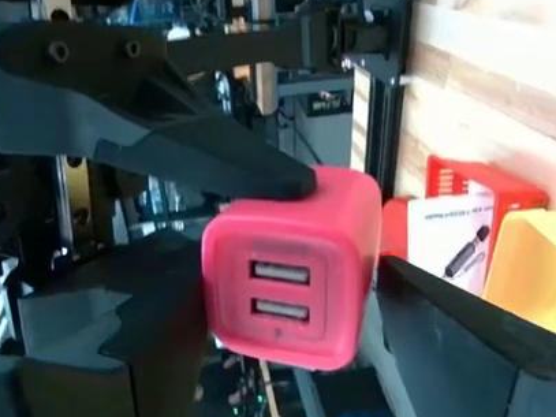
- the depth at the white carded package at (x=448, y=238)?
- Roughly 41 cm
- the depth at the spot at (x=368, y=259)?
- Roughly 9 cm
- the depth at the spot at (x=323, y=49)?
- Roughly 55 cm
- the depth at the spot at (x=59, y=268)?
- Roughly 14 cm
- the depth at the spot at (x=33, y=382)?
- Roughly 4 cm
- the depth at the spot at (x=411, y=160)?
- Roughly 63 cm
